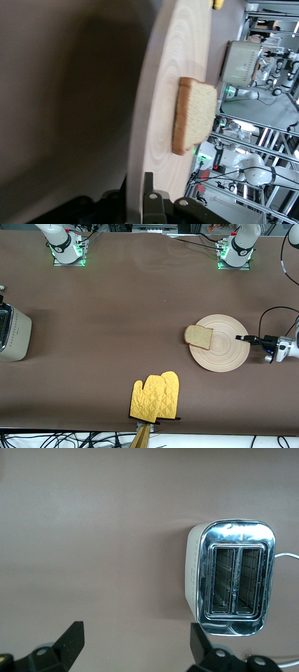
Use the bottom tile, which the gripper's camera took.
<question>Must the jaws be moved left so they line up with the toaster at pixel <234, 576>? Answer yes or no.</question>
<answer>no</answer>
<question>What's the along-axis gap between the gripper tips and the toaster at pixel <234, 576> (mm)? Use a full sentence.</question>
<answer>Measured along the approach axis, the fingertips are short of the toaster at pixel <234, 576> by 213mm.</answer>
